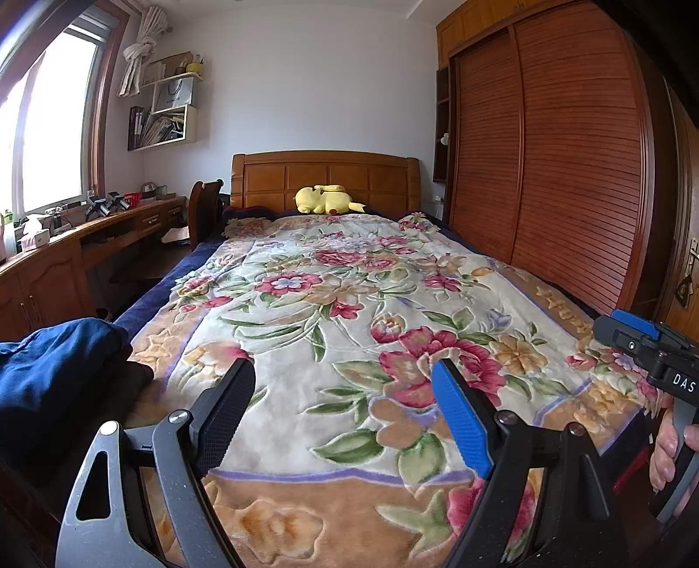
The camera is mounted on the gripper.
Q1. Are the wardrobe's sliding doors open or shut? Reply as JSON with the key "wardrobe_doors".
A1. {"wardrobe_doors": "shut"}

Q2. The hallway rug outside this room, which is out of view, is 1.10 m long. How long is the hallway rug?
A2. The hallway rug is 1.10 m long.

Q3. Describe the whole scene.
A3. A large bed with a flowered cover and a wooden headboard fills the middle of a bedroom, with a yellow plush toy lying at its head. A long wooden desk runs under a bright window on the left, with shelves on the wall beyond it, and a tall reddish-brown wardrobe stands on the right. Black gripper jaws reach in from the bottom, and a hand holds another black device at the right edge.

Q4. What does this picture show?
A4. It shows a bedroom with a large flower-covered bed, seen from behind the two jaws of a black gripper.

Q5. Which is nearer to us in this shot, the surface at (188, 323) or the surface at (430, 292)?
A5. The surface at (188, 323).

